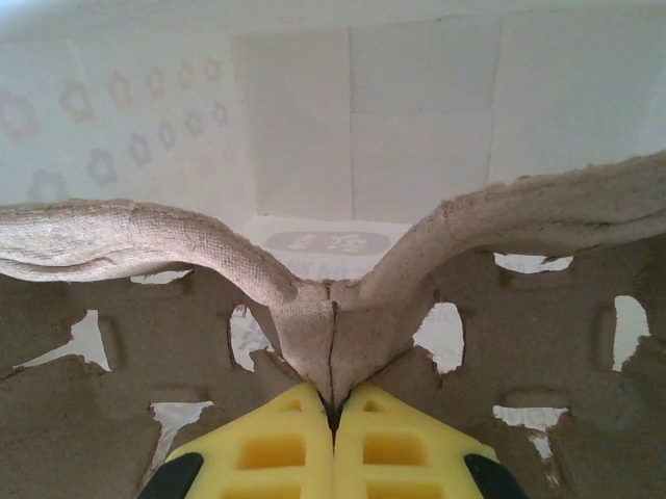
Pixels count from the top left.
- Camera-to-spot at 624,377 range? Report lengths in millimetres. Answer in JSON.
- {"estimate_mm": 100}
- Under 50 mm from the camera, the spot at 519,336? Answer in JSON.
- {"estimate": false}
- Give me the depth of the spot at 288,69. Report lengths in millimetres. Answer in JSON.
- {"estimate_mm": 228}
